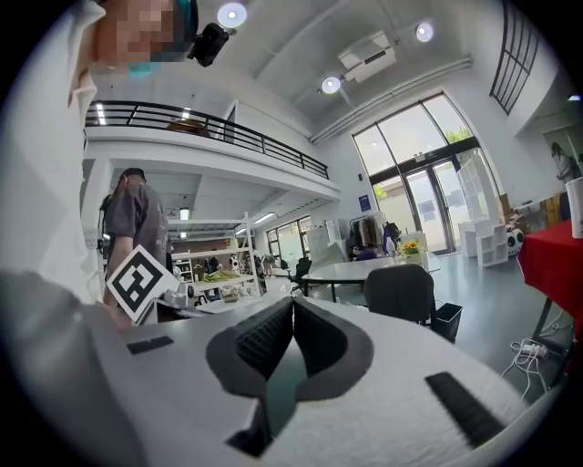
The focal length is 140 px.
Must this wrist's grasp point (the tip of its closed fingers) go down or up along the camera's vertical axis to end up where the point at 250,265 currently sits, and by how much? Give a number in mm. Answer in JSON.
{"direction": "down", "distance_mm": 520}

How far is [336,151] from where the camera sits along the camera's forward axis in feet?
14.567

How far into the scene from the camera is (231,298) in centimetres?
193.4

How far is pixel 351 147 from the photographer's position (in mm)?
4075

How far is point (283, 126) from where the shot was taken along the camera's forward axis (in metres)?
3.868

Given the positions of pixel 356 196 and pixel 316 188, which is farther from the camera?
pixel 356 196

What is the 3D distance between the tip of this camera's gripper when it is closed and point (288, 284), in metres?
4.967

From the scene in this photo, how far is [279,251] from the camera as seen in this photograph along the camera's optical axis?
6.192 meters

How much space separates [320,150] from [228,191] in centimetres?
383.5

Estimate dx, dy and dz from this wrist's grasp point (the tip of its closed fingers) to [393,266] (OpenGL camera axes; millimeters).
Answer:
(568, -157, -550)

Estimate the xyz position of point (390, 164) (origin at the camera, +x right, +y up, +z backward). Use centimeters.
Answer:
(297.5, 196.9, -345.7)

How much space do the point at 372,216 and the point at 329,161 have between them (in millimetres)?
2570

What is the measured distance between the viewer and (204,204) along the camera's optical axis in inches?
132.05

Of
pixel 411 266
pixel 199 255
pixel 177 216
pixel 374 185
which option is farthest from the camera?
pixel 374 185

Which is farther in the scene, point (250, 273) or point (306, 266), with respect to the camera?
point (306, 266)

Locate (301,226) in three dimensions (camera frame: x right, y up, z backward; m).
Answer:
(0.388, 0.110, -5.724)

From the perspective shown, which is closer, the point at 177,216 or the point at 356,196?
the point at 177,216

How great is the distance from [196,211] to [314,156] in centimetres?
429.9

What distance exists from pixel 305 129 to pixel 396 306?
541.1 cm

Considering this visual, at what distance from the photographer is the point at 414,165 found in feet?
9.584

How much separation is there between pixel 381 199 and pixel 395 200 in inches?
17.67

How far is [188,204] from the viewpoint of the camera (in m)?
3.093

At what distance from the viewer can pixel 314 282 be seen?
1217 millimetres

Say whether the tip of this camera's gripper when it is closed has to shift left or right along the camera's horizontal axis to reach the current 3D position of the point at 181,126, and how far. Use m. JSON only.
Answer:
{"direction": "left", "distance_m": 2.024}

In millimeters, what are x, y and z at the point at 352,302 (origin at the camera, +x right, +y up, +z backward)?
(989, -1200, -2001)

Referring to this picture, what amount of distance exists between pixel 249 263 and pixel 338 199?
139.85 inches

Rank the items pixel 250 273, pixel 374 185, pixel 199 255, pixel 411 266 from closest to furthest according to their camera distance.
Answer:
pixel 411 266
pixel 199 255
pixel 250 273
pixel 374 185
